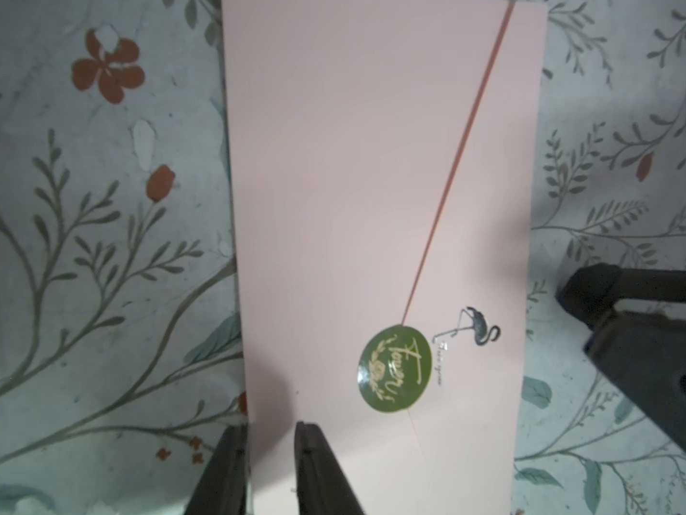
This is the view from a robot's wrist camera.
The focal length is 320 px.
the surface at (76, 358) depth: 0.07 meters
the surface at (3, 422) distance from viewpoint: 0.07 meters
depth reading for the surface at (662, 64): 0.15 meters
